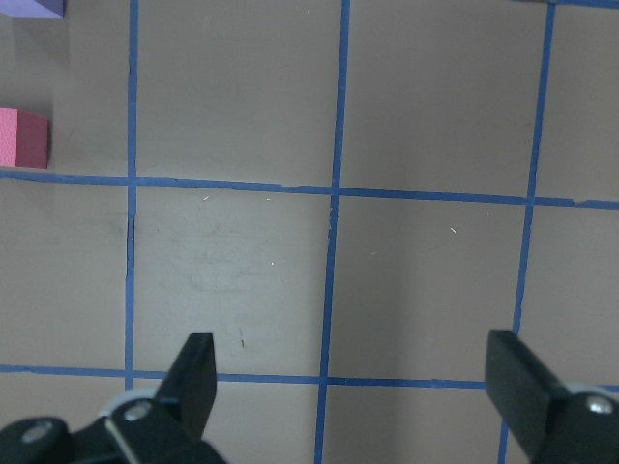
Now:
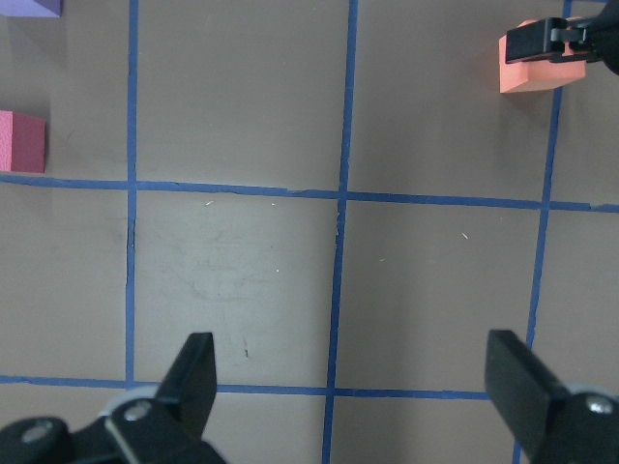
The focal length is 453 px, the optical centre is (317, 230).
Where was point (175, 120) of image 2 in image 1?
[174, 118]
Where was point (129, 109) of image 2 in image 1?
[129, 107]
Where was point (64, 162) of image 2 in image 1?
[66, 159]
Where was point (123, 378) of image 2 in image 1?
[122, 367]
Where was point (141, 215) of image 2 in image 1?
[141, 209]
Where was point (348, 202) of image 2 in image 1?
[341, 198]
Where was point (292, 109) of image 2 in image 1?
[287, 108]
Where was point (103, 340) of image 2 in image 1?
[103, 331]
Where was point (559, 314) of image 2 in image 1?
[544, 306]
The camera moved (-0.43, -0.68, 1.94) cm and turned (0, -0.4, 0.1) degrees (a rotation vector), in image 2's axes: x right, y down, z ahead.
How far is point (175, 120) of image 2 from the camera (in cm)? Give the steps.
In image 1: (174, 118)
Lens distortion: small
Without the rotation = (174, 118) rotated by (0, 0.4, -0.1) degrees = (177, 118)
Disparity in x = 177 - 175 = 2 px, too small to triangulate
Depth by eye ≈ 50.8 cm
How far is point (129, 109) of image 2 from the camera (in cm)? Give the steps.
In image 1: (129, 107)
Lens distortion: small
Without the rotation = (129, 107) rotated by (0, 0.4, -0.1) degrees = (132, 108)
Disparity in x = 132 - 129 = 3 px, too small to triangulate
Depth by eye ≈ 50.5 cm
